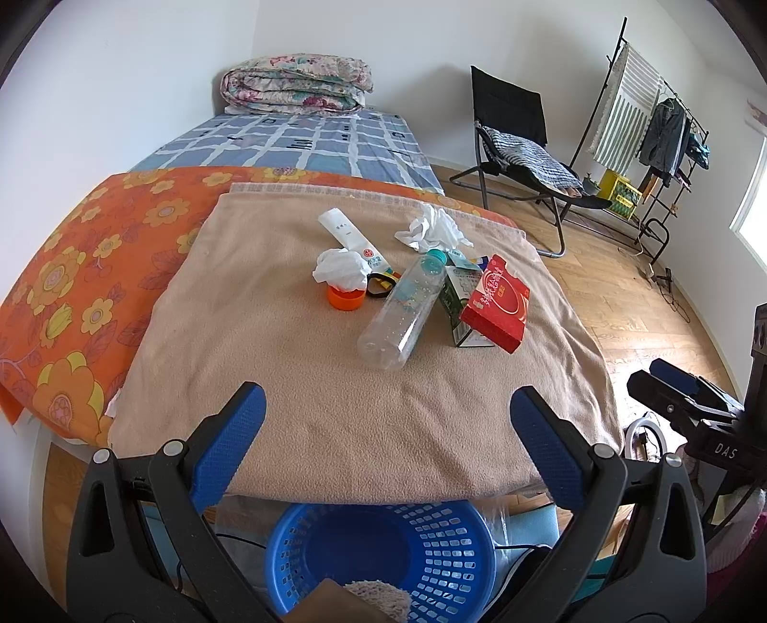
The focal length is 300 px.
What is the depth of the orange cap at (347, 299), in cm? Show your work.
Real span: about 4.4 cm
Opposite edges: (326, 296), (363, 302)
Apparent span = sqrt((363 - 326)^2 + (302 - 296)^2) = 37 px
Depth = focal length * real span / apparent span = 300 * 4.4 / 37 = 35.7 cm
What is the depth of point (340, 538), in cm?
37.9
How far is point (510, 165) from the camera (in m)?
1.024
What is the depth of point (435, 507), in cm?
31.8
